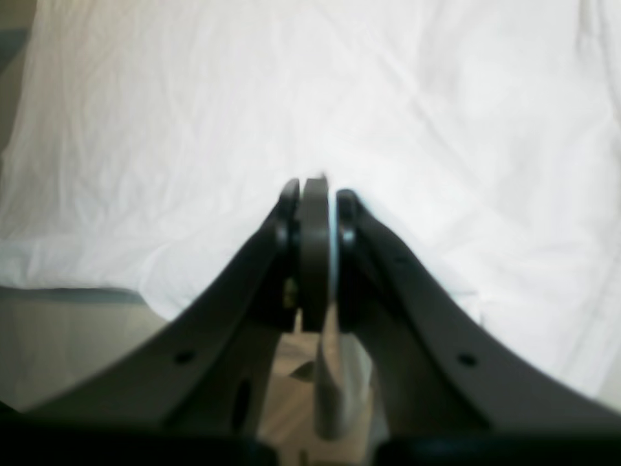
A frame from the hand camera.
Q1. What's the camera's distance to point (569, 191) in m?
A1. 0.162

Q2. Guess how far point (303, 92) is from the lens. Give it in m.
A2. 0.253

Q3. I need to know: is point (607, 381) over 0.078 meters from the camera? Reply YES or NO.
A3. YES

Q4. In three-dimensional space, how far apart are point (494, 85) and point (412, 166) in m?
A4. 0.059

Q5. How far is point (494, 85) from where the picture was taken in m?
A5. 0.185

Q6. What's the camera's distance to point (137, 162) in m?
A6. 0.350

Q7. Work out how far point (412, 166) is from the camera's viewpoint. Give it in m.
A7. 0.203

